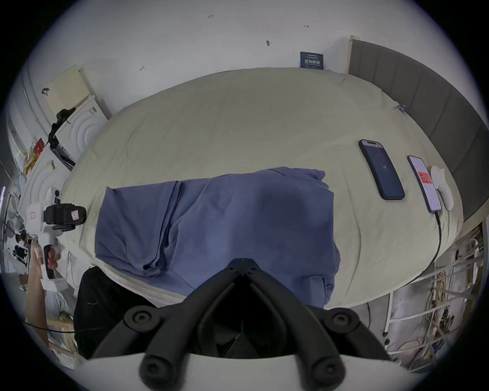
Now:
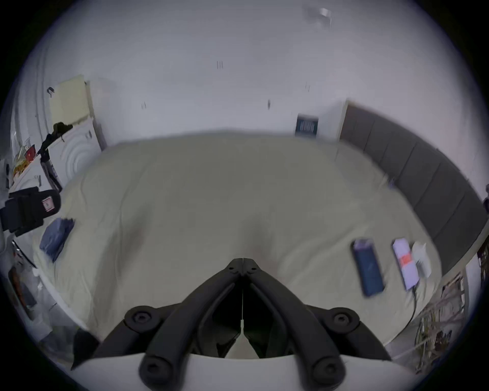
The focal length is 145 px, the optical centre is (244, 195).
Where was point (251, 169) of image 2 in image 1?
[250, 90]
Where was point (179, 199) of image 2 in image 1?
[180, 120]
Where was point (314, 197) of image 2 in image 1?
[315, 105]
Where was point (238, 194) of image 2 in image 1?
[235, 106]
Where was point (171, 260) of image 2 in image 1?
[169, 162]
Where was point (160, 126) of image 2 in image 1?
[162, 82]
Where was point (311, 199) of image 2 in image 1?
[311, 106]
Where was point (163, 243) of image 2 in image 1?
[163, 152]
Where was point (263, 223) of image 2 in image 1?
[260, 121]
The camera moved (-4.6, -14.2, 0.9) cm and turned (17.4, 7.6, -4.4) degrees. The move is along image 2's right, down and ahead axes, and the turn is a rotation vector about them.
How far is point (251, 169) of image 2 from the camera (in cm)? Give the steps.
In image 1: (250, 90)
Lens distortion: too large to triangulate
Depth ~ 53.2 cm
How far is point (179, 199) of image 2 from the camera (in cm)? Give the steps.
In image 1: (180, 120)
Lens distortion: too large to triangulate
Depth ~ 40.7 cm
